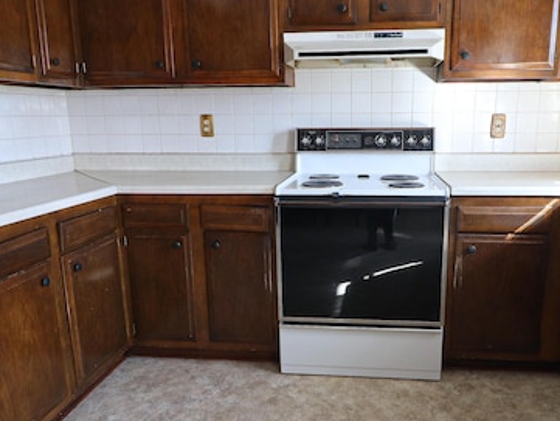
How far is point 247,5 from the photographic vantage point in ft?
7.70

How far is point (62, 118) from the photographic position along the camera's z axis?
114 inches

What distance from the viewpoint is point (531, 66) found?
2147mm

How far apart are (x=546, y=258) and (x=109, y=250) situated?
1.98 m

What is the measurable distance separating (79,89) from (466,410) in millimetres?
2487

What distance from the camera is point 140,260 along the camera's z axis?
7.99ft

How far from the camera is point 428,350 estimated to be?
2.18m

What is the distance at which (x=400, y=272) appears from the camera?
214cm

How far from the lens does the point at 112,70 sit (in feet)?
8.37

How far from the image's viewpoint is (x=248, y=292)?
93.4 inches

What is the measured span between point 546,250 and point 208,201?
1.55 m

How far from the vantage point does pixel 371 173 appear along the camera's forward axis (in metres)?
2.58

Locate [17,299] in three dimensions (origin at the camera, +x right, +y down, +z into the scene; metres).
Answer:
(-0.90, 0.31, 1.77)

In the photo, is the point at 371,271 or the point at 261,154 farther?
the point at 261,154

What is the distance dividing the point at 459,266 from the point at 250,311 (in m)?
1.02

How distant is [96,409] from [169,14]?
1.83 meters

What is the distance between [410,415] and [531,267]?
843mm

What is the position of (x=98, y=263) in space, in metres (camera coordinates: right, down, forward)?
(-0.79, 0.23, 2.23)

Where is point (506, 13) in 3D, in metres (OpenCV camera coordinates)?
(1.03, -0.89, 2.12)

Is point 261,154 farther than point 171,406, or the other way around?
point 261,154
